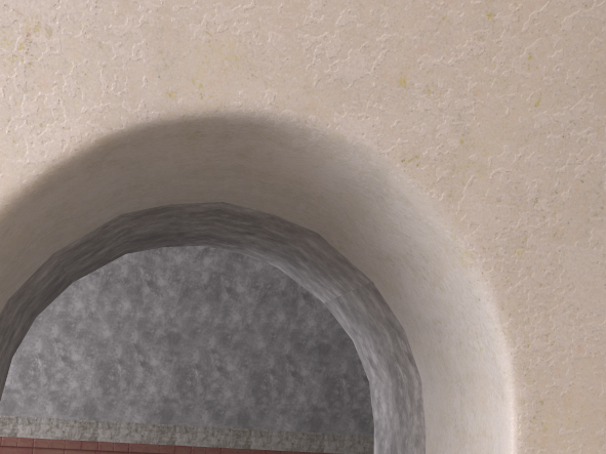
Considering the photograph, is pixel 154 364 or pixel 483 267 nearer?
pixel 483 267

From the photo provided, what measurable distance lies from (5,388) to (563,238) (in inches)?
362

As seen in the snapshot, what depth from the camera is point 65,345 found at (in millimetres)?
11652

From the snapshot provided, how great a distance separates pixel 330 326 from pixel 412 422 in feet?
20.8

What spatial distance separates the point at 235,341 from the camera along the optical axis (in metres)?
11.9

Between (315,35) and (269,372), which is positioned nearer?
(315,35)

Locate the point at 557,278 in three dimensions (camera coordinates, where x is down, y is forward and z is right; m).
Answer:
(0.24, 4.14, 1.17)

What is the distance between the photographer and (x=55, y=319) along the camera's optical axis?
1156cm

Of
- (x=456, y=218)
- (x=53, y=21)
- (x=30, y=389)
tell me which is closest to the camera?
(x=53, y=21)

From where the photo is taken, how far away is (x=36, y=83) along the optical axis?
358 centimetres

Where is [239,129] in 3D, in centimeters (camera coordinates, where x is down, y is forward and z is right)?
(-41, 394, -27)

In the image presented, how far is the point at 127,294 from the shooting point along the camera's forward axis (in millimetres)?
11546

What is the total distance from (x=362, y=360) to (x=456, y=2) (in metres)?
3.76

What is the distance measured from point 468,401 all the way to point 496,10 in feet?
6.91

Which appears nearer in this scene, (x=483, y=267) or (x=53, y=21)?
(x=53, y=21)

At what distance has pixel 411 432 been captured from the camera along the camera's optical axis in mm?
5761

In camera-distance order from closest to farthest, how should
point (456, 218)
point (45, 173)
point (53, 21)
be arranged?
point (53, 21)
point (45, 173)
point (456, 218)

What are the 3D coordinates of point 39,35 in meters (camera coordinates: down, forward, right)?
(-0.72, 3.50, -0.99)

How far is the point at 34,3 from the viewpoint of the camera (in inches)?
135

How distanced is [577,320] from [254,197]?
1946 millimetres

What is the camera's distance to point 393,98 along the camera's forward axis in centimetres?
375

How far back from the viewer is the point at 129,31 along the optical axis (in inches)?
138

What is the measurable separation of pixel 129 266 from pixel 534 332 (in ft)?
25.8
